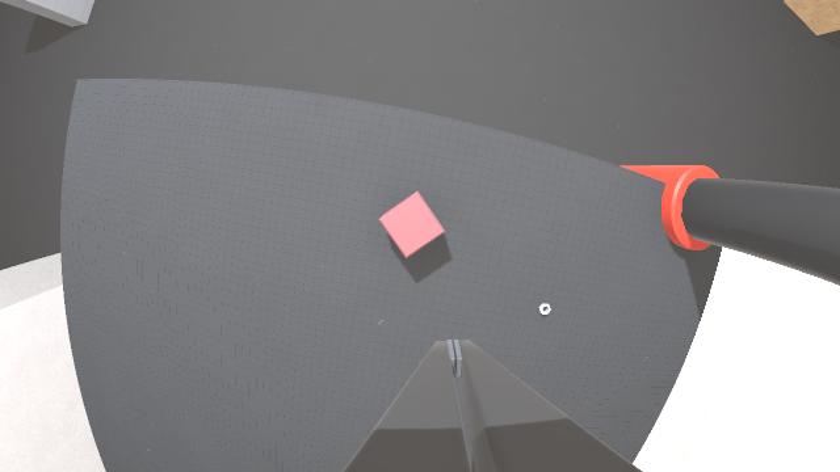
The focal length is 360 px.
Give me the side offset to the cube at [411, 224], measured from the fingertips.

20 mm left

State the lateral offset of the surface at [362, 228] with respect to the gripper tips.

64 mm left

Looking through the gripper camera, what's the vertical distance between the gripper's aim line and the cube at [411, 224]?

29 mm up

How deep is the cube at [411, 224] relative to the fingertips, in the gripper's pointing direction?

~151 mm

